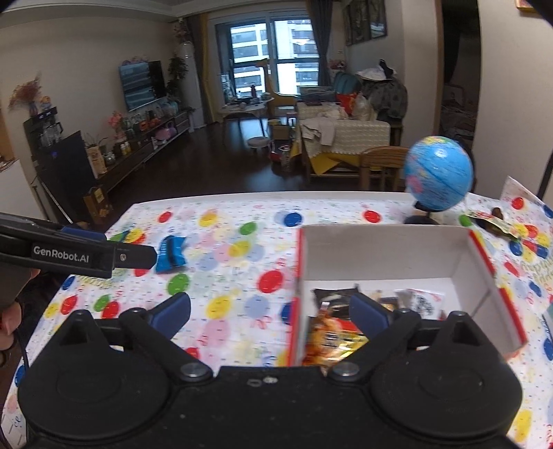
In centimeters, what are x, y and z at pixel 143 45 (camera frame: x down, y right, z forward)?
(-293.9, -197.0, 280.0)

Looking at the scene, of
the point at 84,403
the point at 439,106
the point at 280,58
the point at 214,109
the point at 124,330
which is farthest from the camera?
the point at 214,109

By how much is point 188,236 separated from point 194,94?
447.5 centimetres

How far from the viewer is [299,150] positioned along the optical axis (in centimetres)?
206.4

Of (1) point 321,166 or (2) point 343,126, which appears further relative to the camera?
(1) point 321,166

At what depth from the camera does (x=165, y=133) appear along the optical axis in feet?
11.09

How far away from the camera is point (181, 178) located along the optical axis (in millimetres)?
2647

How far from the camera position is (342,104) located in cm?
207.3

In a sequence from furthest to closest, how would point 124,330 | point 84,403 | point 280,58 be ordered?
point 280,58, point 124,330, point 84,403

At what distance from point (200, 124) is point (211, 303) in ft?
15.36

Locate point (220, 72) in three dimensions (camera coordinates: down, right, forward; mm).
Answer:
(-3070, -961, 4107)

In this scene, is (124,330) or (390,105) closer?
(124,330)

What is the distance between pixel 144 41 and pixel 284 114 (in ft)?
9.14

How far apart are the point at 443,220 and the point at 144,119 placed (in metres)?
3.84

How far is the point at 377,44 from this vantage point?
1927 millimetres

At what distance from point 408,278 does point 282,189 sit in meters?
1.90

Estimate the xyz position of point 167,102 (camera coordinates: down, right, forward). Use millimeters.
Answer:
(-2224, -1747, 3653)

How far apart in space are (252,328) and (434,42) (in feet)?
7.49

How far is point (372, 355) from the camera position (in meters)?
0.06

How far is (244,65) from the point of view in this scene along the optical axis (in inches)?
160.96

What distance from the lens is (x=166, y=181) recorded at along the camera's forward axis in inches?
103.62

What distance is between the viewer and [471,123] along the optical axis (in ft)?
7.94
